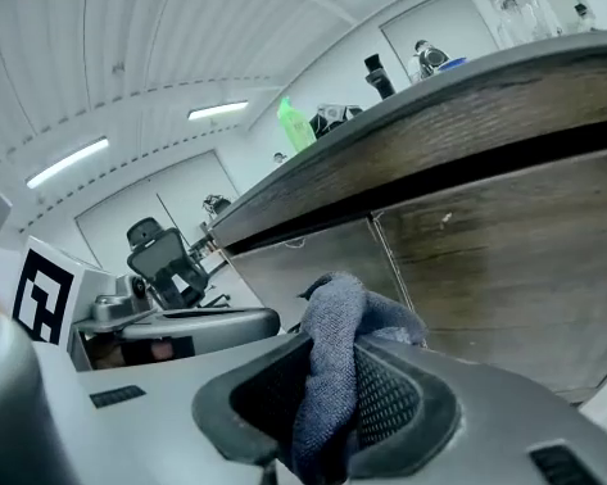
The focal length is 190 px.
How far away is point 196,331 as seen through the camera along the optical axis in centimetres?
11.1

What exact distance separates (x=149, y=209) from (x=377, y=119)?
4664mm

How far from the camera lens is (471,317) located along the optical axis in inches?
7.25

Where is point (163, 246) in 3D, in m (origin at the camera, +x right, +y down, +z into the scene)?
(-1.218, 0.043, 1.534)

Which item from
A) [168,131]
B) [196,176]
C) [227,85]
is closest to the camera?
[227,85]

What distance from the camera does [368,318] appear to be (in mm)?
106

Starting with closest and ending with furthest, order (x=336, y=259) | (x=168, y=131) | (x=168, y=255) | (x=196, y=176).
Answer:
(x=336, y=259), (x=168, y=255), (x=168, y=131), (x=196, y=176)

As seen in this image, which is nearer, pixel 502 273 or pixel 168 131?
pixel 502 273

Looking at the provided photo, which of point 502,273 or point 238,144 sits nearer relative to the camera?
point 502,273

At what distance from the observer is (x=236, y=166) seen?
4.620 meters

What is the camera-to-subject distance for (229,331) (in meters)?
0.124

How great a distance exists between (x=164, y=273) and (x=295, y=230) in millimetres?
1789

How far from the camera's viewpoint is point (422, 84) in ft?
0.334

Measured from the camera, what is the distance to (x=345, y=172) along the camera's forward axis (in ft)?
0.600

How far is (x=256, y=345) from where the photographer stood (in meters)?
0.087

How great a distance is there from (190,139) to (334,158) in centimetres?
512.4

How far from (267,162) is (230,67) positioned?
272.4cm

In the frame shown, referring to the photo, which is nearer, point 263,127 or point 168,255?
point 168,255

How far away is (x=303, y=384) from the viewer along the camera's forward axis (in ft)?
0.304

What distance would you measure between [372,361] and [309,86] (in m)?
4.490

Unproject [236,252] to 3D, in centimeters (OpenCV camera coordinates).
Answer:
(-15.4, 2.2, 44.3)

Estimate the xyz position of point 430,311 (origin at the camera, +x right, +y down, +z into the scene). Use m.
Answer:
(0.166, 0.093, 0.218)

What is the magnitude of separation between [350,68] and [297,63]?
3.522ft
